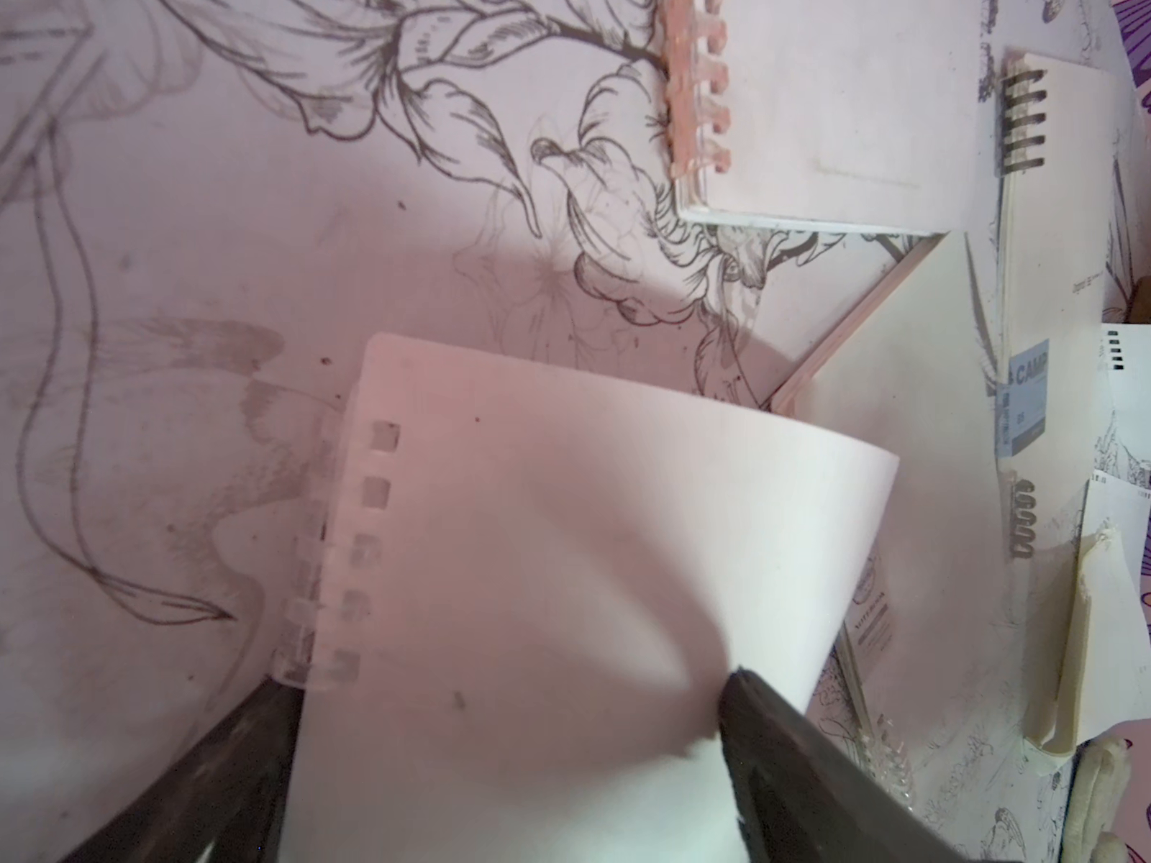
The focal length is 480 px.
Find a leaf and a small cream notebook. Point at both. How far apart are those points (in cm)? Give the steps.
Leaf: pixel (450, 118), depth ≈ 10.3 cm
Small cream notebook: pixel (824, 106), depth ≈ 15.5 cm
Offset in the image plane ≈ 11.8 cm
Depth offset = 15.5 - 10.3 = 5.2 cm
Distance = sqrt(offset in the image plane^2 + depth offset^2) = sqrt(11.8^2 + 5.2^2) = 12.9 cm
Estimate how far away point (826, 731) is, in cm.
20.2
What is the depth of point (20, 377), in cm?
7.3
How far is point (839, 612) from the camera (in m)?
0.12
